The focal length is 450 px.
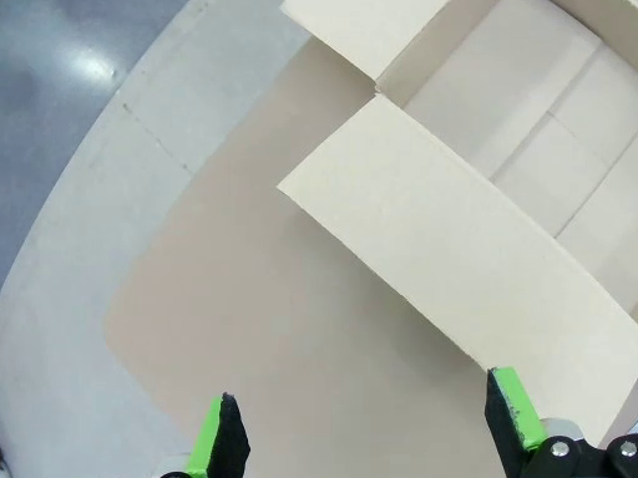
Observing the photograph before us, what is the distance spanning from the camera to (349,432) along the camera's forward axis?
48.8cm

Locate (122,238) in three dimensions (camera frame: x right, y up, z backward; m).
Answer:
(-0.738, 0.008, -1.590)

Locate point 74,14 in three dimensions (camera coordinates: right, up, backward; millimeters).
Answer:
(-1173, 1091, -1755)

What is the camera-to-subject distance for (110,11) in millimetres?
1688

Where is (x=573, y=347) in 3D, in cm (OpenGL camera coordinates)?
(20.5, -8.6, -31.6)

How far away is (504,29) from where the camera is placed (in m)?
0.45

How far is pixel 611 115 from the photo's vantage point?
41.6 centimetres

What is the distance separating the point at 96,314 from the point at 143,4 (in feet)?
4.26

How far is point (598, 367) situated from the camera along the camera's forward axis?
0.31 m

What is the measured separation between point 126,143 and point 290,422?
1.44 metres

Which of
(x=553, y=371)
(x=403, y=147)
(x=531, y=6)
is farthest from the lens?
(x=531, y=6)

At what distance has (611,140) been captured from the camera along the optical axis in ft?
1.36

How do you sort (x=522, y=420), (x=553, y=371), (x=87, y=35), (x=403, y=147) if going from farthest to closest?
(x=87, y=35) → (x=403, y=147) → (x=553, y=371) → (x=522, y=420)

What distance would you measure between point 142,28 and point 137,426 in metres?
1.60

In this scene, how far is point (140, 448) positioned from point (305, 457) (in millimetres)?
1374

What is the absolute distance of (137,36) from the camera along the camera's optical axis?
1630mm

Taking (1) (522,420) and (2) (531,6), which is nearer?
(1) (522,420)

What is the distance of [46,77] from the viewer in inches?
69.84

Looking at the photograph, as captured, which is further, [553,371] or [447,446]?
[447,446]

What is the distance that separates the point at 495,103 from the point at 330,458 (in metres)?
0.45

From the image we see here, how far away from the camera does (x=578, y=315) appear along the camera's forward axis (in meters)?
0.33

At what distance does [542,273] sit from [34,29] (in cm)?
251.3

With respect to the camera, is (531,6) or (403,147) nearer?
(403,147)
